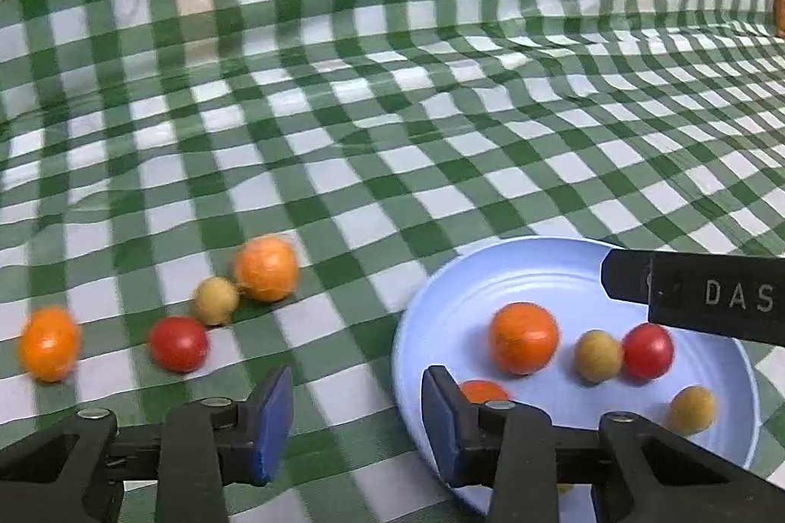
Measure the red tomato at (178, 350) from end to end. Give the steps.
True span: about 3.0 cm
Endpoints: (178, 316), (178, 372)
Span in the image = 372 - 316 = 56 px
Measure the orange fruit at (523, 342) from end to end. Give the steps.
True span: about 3.8 cm
Endpoints: (523, 302), (523, 374)
Span in the image = 374 - 302 = 72 px
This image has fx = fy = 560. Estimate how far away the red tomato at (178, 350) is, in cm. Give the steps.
Distance from the camera = focal length * true span / span in the image = 560 * 3.0 / 56 = 30.0 cm
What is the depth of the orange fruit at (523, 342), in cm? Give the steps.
Distance from the camera = focal length * true span / span in the image = 560 * 3.8 / 72 = 29.6 cm
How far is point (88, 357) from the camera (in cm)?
29.4
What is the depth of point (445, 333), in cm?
30.5
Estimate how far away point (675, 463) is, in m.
0.08
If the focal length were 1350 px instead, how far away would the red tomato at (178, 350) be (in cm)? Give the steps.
Distance from the camera = focal length * true span / span in the image = 1350 * 3.0 / 56 = 72.3 cm
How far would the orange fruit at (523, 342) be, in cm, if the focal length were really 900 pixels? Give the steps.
Distance from the camera = focal length * true span / span in the image = 900 * 3.8 / 72 = 47.5 cm
